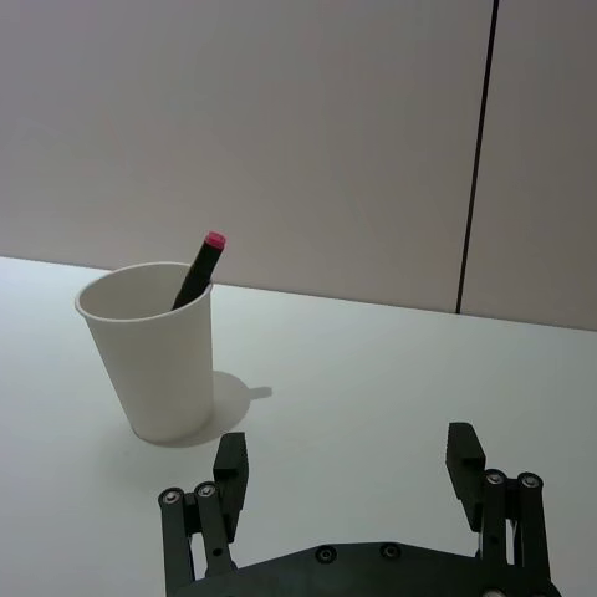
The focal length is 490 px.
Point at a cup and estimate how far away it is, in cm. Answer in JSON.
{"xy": [164, 367], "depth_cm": 31.4}
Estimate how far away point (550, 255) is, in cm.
45.0
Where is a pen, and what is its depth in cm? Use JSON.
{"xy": [198, 274], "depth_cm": 32.5}
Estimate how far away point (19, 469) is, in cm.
33.2
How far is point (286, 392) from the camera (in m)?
0.400
